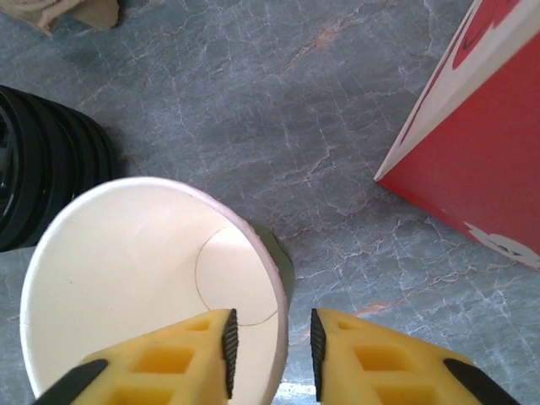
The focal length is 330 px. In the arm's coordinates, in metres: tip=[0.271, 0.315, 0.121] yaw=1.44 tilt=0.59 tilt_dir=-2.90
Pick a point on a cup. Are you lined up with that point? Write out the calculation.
Cup: at (143, 253)
Where the gripper would land: (274, 323)
Gap right in the image ≈ -0.071 m
Gap up in the image ≈ 0.017 m
Image right, in the arm's axes = (cos(yaw), sin(yaw)) = (cos(1.44), sin(1.44)) = (0.130, 0.991)
Image up, in the arm's axes = (-sin(yaw), cos(yaw)) = (-0.991, 0.130)
Move = gap right × image right + gap up × image up = -0.071 × (0.130, 0.991) + 0.017 × (-0.991, 0.130) = (-0.026, -0.068) m
Goal = tip + move = (0.271, 0.315) + (-0.026, -0.068) = (0.245, 0.247) m
Distance to move = √((-0.026)² + (-0.068)²) = 0.073 m
Lined up (within 0.02 m)? 0.073 ≥ 0.02, so no
